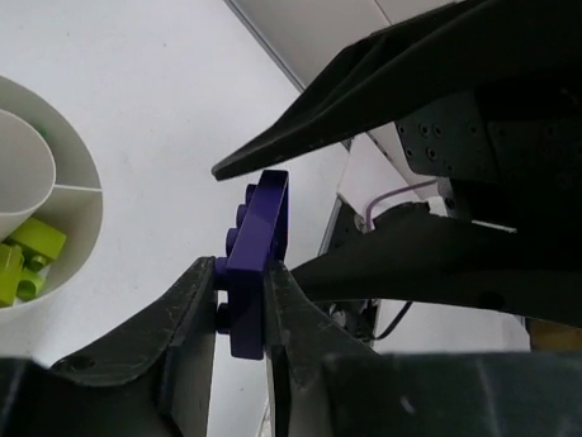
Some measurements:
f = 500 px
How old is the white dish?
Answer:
I can't tell the dish's age from the photo.
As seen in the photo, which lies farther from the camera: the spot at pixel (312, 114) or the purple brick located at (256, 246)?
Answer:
the spot at pixel (312, 114)
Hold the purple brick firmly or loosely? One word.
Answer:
Firmly
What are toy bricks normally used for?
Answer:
They are normally clicked together to build things.
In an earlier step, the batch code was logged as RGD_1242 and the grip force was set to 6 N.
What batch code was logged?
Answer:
The batch code logged was RGD_1242.
